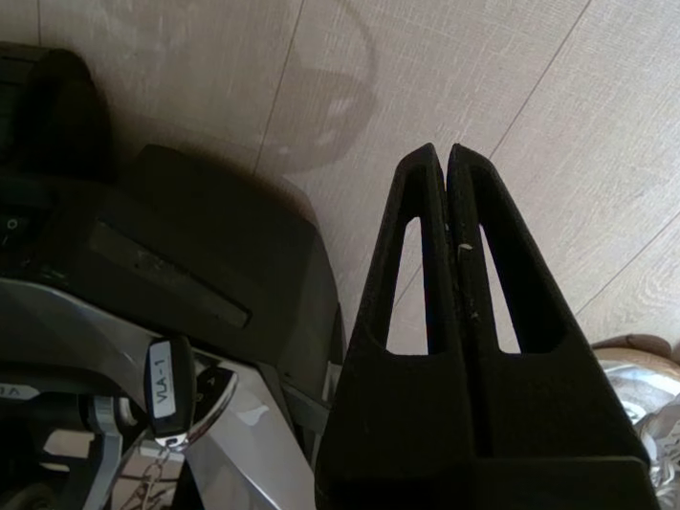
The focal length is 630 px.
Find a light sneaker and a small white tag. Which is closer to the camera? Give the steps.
Light sneaker: at (647, 378), depth ≈ 71.4 cm
Small white tag: at (158, 352), depth ≈ 35.7 cm
Compare the depths: 35.7 < 71.4
Answer: small white tag
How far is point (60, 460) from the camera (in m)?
0.594
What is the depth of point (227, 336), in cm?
39.5
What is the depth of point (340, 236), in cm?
65.3
